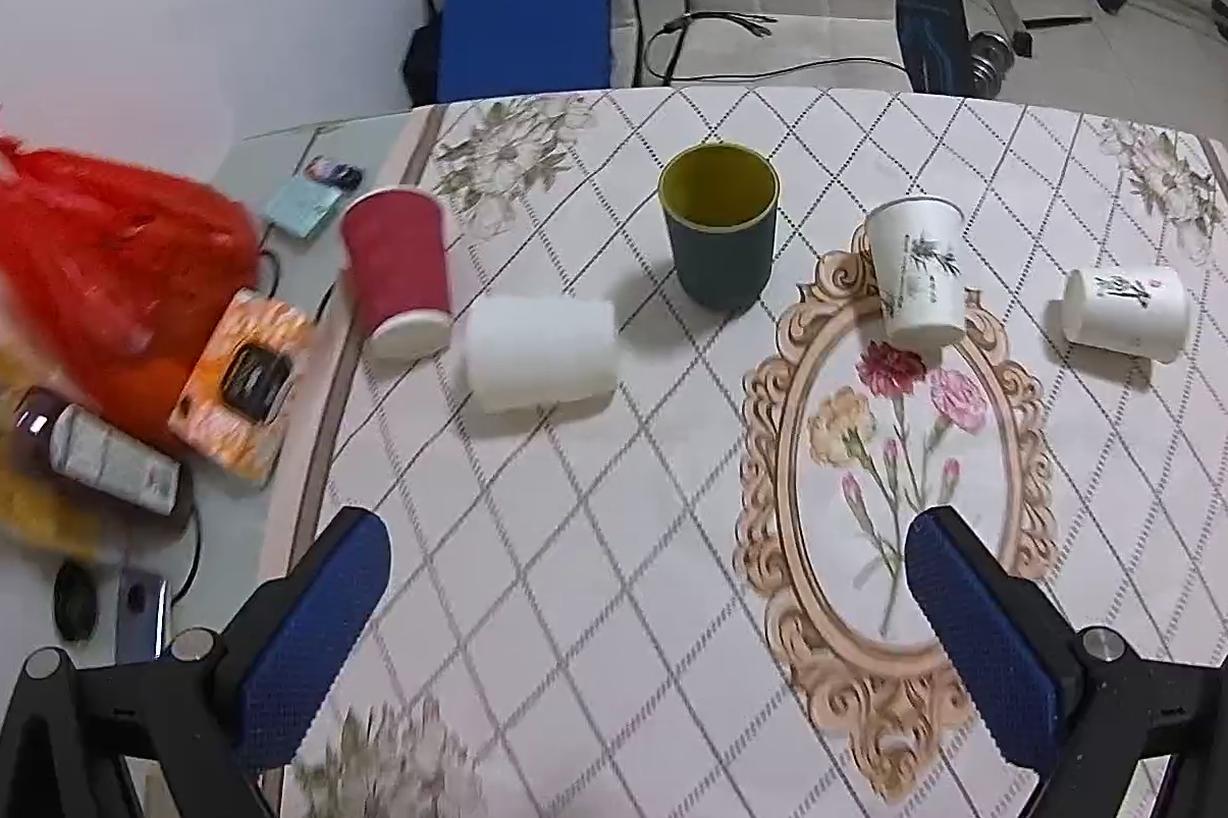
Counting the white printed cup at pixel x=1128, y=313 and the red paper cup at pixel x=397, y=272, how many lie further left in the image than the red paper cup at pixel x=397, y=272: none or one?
none
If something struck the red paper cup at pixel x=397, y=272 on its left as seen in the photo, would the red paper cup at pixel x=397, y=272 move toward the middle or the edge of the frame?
the middle
